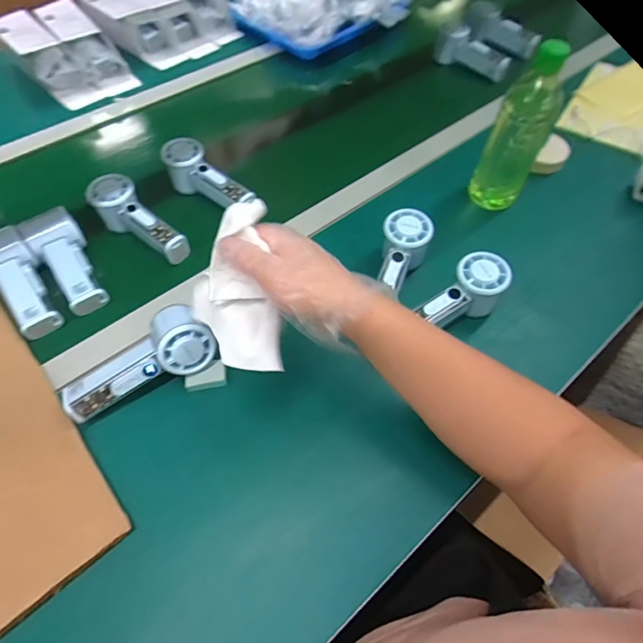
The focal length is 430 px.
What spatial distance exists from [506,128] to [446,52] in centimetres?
40.1

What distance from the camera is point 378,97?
3.131 ft

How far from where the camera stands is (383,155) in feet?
3.38

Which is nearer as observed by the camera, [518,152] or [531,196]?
[518,152]

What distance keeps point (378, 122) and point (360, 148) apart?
3.28 inches

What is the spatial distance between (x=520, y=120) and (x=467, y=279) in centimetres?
20.8

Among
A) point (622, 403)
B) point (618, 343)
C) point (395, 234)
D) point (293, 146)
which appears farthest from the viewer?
point (293, 146)

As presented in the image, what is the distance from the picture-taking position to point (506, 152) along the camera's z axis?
1.738 ft

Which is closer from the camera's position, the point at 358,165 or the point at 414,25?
the point at 414,25

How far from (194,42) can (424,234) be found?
2.345 ft

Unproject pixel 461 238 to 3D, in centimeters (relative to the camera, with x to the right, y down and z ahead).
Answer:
(27.5, -16.3, 84.0)

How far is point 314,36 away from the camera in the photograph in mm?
837

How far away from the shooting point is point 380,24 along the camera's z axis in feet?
2.84

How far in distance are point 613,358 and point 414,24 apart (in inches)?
29.60

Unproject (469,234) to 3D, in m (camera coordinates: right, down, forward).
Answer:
(0.285, -0.168, 0.825)

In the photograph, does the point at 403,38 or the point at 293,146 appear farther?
the point at 293,146

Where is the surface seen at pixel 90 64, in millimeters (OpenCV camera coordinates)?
(-411, -457, 760)

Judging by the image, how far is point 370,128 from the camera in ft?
3.32

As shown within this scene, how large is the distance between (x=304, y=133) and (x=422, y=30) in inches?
14.08

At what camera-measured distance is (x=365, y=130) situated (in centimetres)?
102.0

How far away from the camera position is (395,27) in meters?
0.88

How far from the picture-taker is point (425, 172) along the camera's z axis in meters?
0.81

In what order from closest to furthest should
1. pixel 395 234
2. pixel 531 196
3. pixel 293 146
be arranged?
pixel 395 234
pixel 531 196
pixel 293 146
